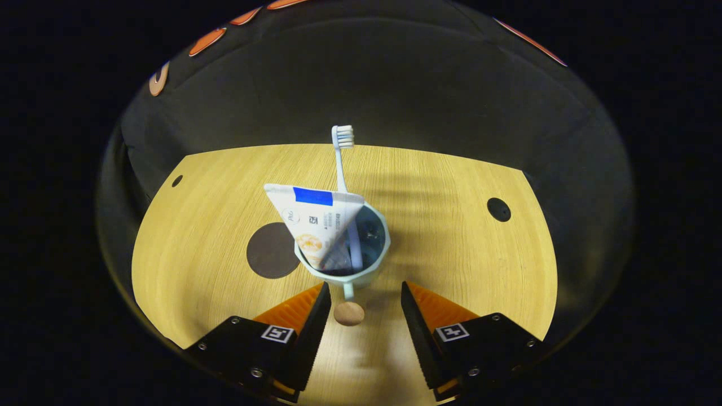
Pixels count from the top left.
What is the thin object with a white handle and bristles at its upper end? It is a toothbrush.
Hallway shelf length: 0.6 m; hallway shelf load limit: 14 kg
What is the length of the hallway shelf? The hallway shelf is 0.6 m long.
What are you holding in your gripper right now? Nothing.
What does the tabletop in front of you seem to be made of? It seems to be made of light wood or a wood-look laminate.
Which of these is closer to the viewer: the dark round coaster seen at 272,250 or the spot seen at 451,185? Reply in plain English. Pretty sure it's the dark round coaster.
